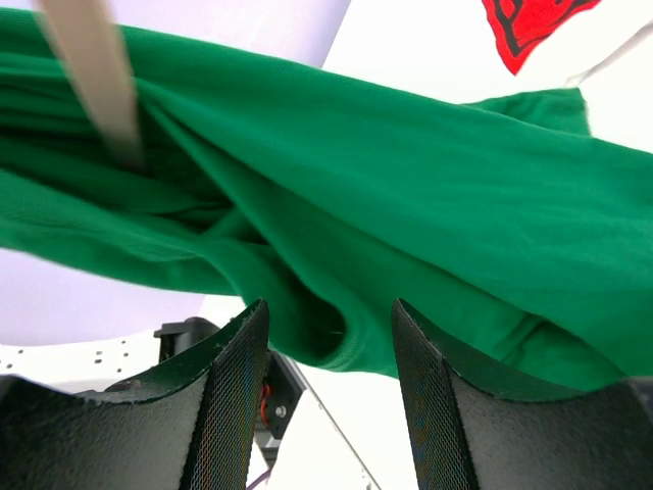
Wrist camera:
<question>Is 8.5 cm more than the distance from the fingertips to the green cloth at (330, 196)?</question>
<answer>yes</answer>
